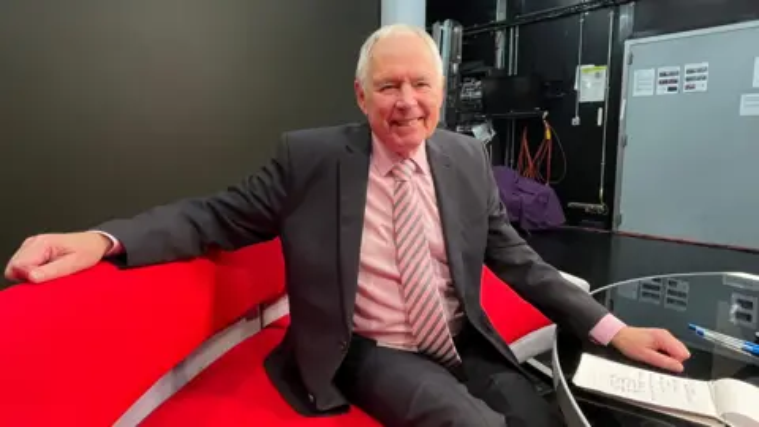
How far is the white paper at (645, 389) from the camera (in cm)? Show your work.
Opposite edges: (575, 370), (714, 403)
Physical size ≈ 26.3 cm
Size in the image = √((714 − 575)² + (403 − 370)²) = 143 px
Focal length ≈ 530 px
Depth = focal length × physical size / size in the image = 530 × 26.3 / 143 = 97.5 cm
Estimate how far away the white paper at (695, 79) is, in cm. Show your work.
Opposite edges: (695, 62), (695, 92)
Physical size ≈ 25.9 cm
Size in the image = 92 − 62 = 30 px
Depth = focal length × physical size / size in the image = 530 × 25.9 / 30 = 457.6 cm
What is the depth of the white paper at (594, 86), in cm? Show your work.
Opposite edges: (592, 64), (592, 102)
Physical size ≈ 37.6 cm
Size in the image = 102 − 64 = 38 px
Depth = focal length × physical size / size in the image = 530 × 37.6 / 38 = 524.4 cm
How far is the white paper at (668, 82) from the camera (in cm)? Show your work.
Opposite edges: (668, 66), (668, 94)
Physical size ≈ 25.3 cm
Size in the image = 94 − 66 = 28 px
Depth = focal length × physical size / size in the image = 530 × 25.3 / 28 = 478.9 cm
